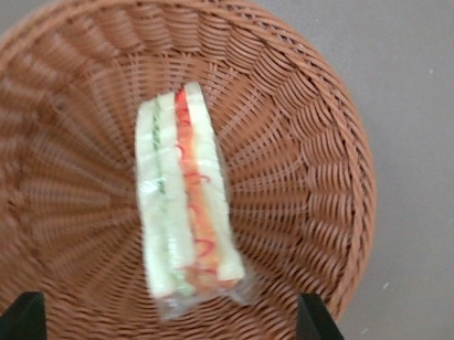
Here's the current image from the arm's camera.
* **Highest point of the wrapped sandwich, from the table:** 12.5 cm.
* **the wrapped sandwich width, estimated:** 5.1 cm.
